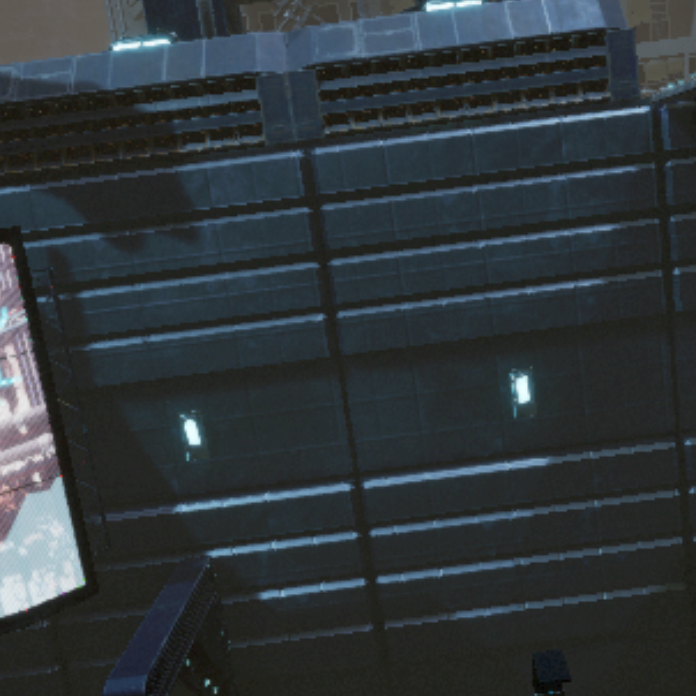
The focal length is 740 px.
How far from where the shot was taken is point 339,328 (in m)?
13.1

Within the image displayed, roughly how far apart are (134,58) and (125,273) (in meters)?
3.76

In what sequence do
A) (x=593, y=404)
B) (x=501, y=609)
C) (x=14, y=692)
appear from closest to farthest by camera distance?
(x=593, y=404), (x=501, y=609), (x=14, y=692)

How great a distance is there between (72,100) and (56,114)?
0.41m

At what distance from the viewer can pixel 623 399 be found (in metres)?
13.1

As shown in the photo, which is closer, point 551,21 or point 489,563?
point 551,21

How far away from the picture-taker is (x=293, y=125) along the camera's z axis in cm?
1267

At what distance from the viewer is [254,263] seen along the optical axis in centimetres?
1314

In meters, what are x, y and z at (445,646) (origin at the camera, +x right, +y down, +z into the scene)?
(1.95, 5.63, 14.20)

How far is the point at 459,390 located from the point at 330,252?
11.2 ft

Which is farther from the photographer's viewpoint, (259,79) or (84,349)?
(84,349)

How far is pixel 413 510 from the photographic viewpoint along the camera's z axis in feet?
44.8

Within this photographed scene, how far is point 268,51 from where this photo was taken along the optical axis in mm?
12900

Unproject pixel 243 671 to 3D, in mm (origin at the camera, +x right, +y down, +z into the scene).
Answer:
(-1873, 6090, 14654)

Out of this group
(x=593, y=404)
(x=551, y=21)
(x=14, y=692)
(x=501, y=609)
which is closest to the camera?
(x=551, y=21)

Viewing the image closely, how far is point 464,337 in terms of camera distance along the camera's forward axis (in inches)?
507

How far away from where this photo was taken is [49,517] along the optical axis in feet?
48.1

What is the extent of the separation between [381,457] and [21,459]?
21.7ft

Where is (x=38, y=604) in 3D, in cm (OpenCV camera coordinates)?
(-518, 434, 1358)

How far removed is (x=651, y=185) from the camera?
12.0 metres

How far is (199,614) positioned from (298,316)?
5.31m

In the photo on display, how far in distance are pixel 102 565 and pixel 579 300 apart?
32.7 feet
